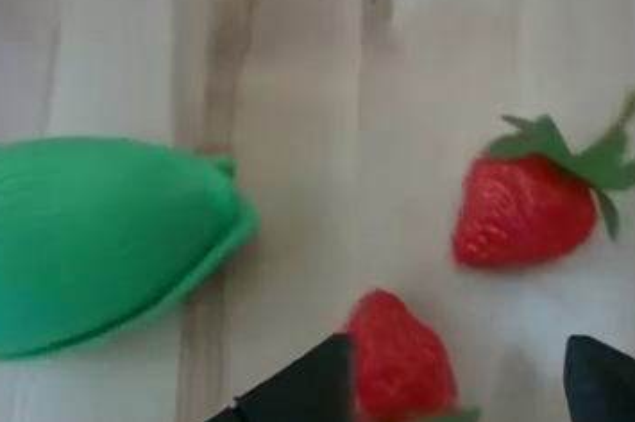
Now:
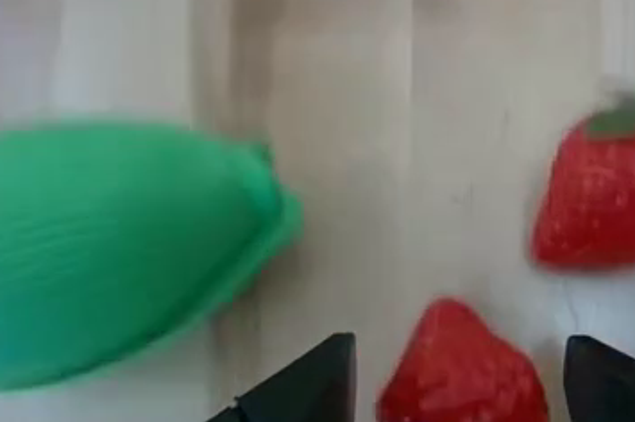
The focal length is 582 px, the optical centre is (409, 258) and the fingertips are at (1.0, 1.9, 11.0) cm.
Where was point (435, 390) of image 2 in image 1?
[360, 360]
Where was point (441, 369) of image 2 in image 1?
[366, 344]
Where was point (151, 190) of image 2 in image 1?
[133, 198]
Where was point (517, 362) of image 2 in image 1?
[428, 339]
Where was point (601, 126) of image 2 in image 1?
[498, 149]
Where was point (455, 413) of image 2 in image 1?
[375, 378]
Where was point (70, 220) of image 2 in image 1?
[65, 222]
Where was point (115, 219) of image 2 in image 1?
[103, 221]
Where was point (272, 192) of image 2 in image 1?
[232, 201]
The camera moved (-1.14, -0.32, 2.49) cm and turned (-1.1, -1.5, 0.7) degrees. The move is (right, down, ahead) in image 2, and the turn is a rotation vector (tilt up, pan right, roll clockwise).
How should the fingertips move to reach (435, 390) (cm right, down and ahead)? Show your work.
Same point in image 1: (360, 360)
Lens distortion: small
With the camera's turn undone = (360, 360) rotated by (1.1, 1.5, -0.7) degrees = (377, 349)
Disparity in x = 377 - 435 = -58 px
Pixels from centre = 377 - 409 = -32 px
Depth = (focal length * move right - pixels from centre * move ahead) / disparity = (582 * (-1.14) - (-32) * 2.49) / (-58) = (-663.48 - (-79.68)) / (-58) = -583.8 / (-58) = 10.1 cm
Right of the camera = (x - centre x) * depth / focal length = (435 - 409) * 10.1 / 582 = 0.5 cm
Down from the camera = (y - centre y) * depth / focal length = (390 - 258) * 10.1 / 582 = 2.3 cm
Offset = (right, down, depth) - fingertips = (0.5, 2.3, 10.1) - (1.0, 1.9, 11.0) = (-0.5, 0.4, -0.9) cm
Would closing now pinch that exact spot? yes
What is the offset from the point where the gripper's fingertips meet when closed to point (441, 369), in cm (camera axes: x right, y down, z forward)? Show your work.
Same point in image 1: (366, 344)
Lens distortion: small
With the camera's turn undone = (366, 344) rotated by (1.1, 1.5, -0.7) degrees = (382, 333)
Disparity in x = 382 - 441 = -59 px
Pixels from centre = 382 - 409 = -27 px
Depth = (focal length * move right - pixels from centre * move ahead) / disparity = (582 * (-1.14) - (-27) * 2.49) / (-59) = (-663.48 - (-67.23)) / (-59) = -596.25 / (-59) = 10.1 cm
Right of the camera = (x - centre x) * depth / focal length = (441 - 409) * 10.1 / 582 = 0.6 cm
Down from the camera = (y - centre y) * depth / focal length = (369 - 258) * 10.1 / 582 = 1.9 cm
Offset = (right, down, depth) - fingertips = (0.6, 1.9, 10.1) - (1.0, 1.9, 11.0) = (-0.4, 0.0, -0.9) cm
Would closing now pinch that exact spot? yes
